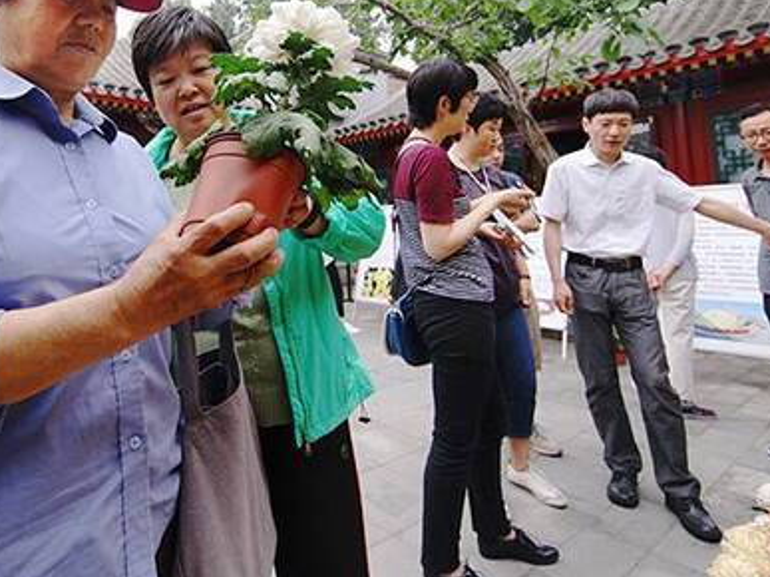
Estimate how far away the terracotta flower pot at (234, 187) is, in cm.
73.0
